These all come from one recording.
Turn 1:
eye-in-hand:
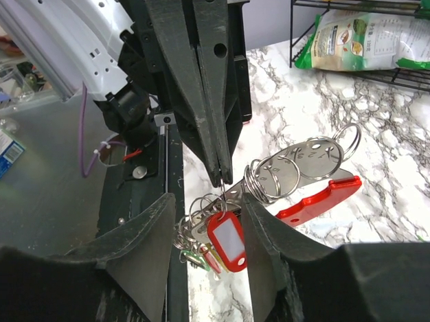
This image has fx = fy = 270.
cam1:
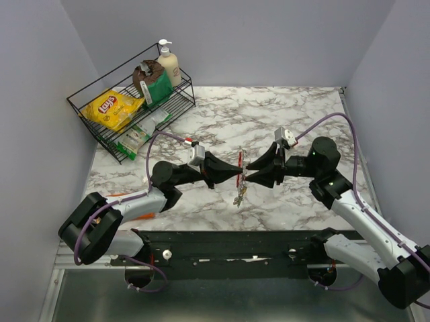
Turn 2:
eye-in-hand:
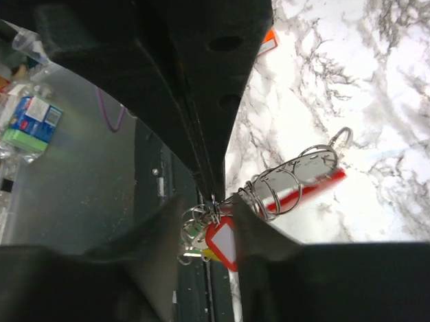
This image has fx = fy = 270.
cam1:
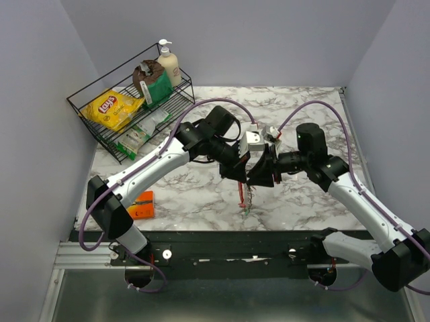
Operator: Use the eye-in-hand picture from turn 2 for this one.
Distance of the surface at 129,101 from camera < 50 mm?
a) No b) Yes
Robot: a
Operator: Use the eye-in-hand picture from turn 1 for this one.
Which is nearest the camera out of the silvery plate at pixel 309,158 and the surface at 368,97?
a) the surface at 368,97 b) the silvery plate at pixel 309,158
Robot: b
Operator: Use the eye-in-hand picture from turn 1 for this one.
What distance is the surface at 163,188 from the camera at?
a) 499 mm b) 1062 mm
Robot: a
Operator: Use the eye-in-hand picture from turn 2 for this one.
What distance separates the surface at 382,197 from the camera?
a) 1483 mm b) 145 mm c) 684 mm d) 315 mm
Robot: d
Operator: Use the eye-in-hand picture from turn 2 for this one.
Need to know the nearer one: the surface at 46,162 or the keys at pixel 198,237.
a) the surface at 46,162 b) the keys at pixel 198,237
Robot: b
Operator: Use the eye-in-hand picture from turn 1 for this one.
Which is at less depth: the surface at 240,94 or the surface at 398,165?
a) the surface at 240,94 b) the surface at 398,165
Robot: a
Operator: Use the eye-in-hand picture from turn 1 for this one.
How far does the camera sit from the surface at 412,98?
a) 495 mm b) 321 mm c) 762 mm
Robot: a
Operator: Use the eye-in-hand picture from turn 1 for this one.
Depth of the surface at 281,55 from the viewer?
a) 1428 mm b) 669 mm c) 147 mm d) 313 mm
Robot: b
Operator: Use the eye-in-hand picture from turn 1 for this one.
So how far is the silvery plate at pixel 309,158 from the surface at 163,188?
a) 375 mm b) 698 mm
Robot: a
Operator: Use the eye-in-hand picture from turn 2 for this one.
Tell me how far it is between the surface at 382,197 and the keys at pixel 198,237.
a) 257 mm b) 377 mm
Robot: a
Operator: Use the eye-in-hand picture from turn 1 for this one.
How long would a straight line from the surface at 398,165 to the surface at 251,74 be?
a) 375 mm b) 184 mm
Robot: a
